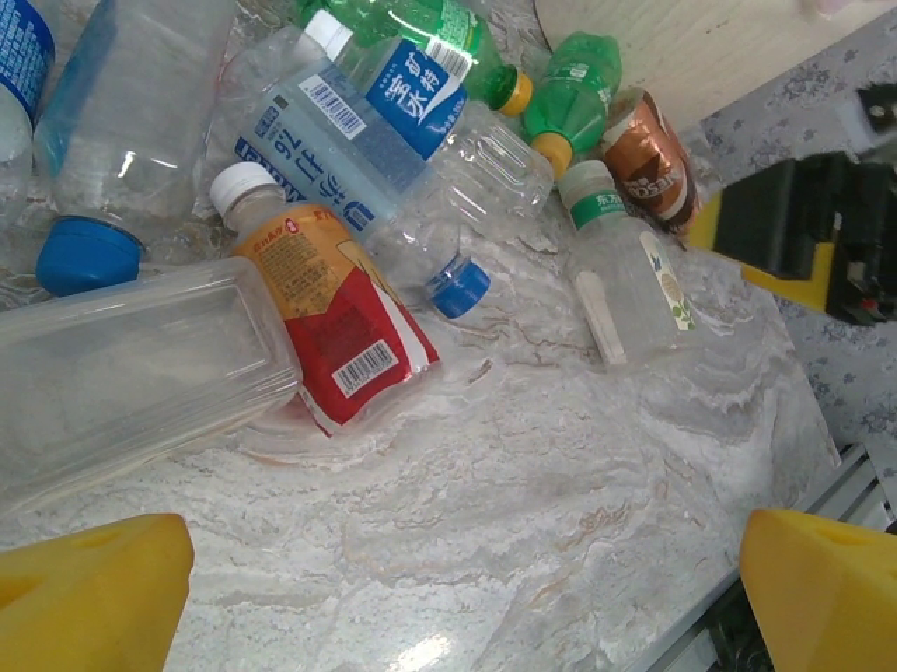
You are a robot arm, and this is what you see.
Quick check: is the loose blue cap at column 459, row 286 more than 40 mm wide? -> No.
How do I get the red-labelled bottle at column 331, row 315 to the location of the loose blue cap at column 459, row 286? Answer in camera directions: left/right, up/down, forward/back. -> Right by 51 mm, then up by 18 mm, then forward by 74 mm.
